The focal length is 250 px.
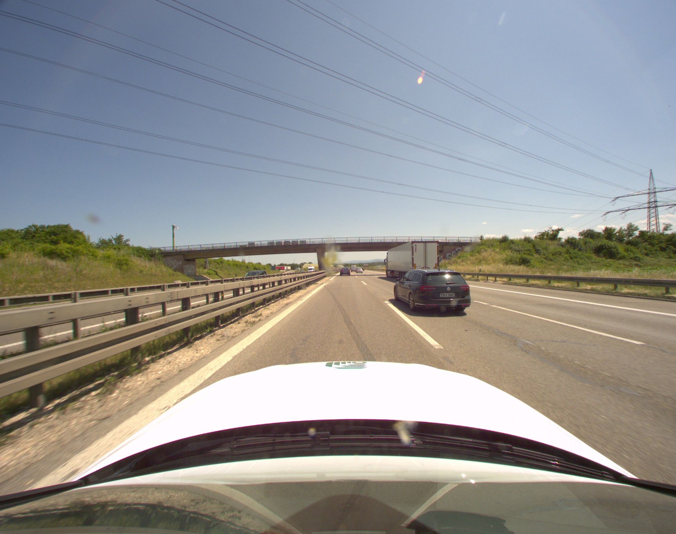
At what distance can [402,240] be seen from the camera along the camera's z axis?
48.7m

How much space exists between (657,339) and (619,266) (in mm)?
49160

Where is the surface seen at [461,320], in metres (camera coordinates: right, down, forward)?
(3.36, 1.53, 7.17)

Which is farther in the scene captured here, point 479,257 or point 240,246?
point 240,246

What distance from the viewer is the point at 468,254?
43945mm

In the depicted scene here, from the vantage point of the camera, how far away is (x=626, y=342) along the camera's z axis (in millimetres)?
4928

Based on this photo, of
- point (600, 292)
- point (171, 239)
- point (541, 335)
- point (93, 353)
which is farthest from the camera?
point (171, 239)

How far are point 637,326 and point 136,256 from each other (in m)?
57.6

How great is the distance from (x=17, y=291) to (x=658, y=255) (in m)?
90.8

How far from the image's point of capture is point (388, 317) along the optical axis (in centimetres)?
772

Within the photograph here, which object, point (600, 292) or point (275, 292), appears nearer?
point (275, 292)

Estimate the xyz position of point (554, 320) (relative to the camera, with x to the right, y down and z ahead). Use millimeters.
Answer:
(5799, 1485, 6924)

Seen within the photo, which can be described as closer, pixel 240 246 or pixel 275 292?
pixel 275 292

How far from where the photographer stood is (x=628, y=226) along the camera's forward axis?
200 feet

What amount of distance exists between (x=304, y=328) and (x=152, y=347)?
3246mm

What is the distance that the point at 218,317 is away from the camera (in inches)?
270

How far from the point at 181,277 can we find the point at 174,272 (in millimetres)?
4012

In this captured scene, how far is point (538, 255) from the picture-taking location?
40522 millimetres

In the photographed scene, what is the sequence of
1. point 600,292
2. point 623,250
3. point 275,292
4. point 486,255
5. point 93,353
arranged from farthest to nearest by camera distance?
point 623,250 > point 486,255 > point 600,292 > point 275,292 > point 93,353

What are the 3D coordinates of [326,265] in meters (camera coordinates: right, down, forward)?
(-3.91, -0.04, 59.53)

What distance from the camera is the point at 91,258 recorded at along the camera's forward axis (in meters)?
34.3

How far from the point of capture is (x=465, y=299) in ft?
21.1

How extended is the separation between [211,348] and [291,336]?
164 centimetres
